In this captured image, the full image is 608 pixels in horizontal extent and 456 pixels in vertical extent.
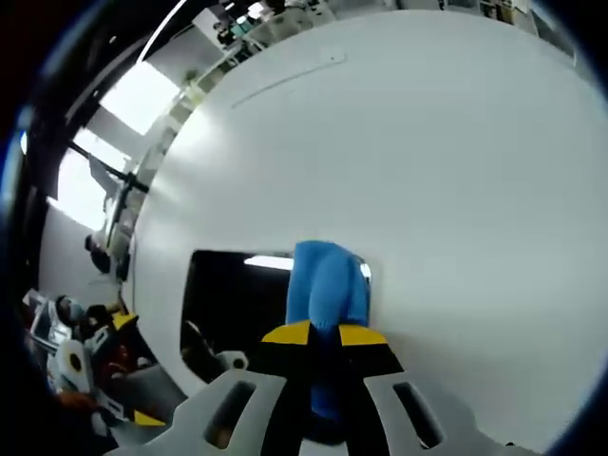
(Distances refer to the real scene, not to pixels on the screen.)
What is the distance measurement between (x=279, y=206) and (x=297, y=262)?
0.083m

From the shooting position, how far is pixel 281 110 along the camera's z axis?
0.887 ft

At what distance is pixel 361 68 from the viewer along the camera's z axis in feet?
0.764

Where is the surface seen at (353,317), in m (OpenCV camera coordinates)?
(0.023, 0.050, 0.108)

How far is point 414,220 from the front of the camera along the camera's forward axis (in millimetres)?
135

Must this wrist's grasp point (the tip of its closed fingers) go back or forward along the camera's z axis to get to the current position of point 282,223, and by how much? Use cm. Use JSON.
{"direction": "forward", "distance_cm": 5.9}

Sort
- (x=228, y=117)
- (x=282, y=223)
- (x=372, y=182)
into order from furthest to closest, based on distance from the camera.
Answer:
(x=228, y=117) > (x=282, y=223) > (x=372, y=182)

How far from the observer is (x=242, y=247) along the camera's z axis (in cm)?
20.0

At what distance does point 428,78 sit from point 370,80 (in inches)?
3.32

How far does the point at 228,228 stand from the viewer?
22.2 cm

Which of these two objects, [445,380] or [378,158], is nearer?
[445,380]

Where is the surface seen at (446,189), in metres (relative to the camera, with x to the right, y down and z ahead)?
(0.102, -0.033, 0.130)

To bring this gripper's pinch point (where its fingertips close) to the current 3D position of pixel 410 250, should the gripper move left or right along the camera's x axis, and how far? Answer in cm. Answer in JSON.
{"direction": "right", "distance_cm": 5.6}

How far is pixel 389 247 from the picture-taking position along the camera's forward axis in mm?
137

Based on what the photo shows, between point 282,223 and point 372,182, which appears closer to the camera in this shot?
point 372,182

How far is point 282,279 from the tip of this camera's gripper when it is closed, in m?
0.053

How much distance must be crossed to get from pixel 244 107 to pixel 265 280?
0.374m

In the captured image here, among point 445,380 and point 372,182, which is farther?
point 372,182

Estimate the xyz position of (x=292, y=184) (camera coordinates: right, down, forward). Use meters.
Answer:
(-0.023, -0.048, 0.199)

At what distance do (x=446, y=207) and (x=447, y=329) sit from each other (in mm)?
87

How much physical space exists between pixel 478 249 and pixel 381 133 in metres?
0.138

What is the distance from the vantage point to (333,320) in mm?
104

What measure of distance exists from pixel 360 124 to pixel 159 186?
606mm

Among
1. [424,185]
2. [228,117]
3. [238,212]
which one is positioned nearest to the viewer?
[424,185]

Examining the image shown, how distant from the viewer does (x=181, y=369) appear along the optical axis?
0.188 metres

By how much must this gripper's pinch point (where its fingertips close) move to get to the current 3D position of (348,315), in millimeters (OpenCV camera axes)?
(8, -7, -19)

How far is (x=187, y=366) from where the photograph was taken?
181 millimetres
